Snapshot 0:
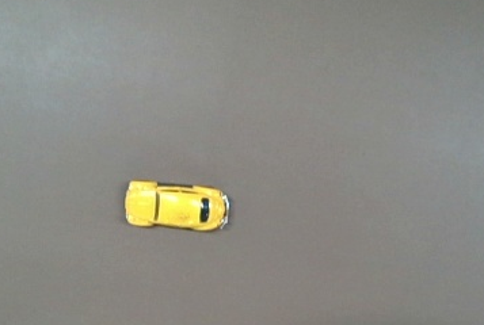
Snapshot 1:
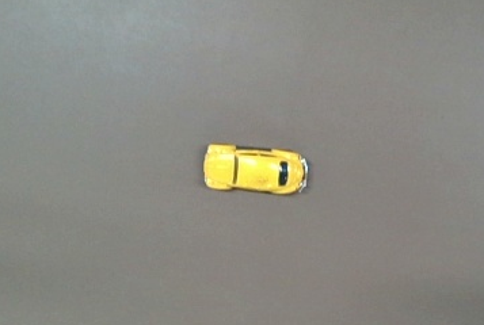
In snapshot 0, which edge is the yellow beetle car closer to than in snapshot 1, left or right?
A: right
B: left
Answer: B
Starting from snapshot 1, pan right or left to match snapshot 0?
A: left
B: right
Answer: B
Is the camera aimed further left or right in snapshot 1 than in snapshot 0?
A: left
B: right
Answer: A
